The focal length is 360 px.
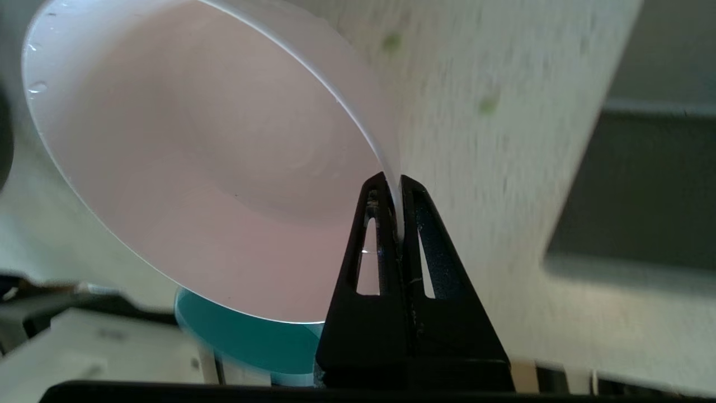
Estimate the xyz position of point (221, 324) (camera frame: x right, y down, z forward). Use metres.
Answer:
(-0.110, 0.098, 0.284)

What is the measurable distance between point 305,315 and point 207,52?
0.118m

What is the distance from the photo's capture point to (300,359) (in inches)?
11.13

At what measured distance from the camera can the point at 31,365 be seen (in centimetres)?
35.5

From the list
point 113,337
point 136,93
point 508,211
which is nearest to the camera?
point 136,93

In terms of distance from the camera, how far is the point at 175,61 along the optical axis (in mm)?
143

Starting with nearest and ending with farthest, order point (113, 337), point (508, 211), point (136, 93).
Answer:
point (136, 93)
point (508, 211)
point (113, 337)

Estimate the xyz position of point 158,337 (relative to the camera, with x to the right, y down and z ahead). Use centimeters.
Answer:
(-21.6, 14.5, 38.2)

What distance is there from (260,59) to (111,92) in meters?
0.058

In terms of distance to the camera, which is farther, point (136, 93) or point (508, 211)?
point (508, 211)

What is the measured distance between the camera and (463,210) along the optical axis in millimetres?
219

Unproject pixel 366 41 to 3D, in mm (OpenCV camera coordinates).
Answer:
(3, -78, 176)

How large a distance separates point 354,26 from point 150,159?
11.2 centimetres

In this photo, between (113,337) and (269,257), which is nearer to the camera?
(269,257)

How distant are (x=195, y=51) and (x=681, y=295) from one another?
290mm

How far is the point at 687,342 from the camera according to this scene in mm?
226

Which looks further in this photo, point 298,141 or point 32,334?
point 32,334

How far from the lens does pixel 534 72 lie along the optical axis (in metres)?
0.170

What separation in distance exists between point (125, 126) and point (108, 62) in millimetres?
27

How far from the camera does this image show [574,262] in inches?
8.72

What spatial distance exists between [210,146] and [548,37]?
163 mm

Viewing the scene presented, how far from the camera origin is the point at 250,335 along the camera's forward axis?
0.959ft

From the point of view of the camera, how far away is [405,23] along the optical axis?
0.546 ft
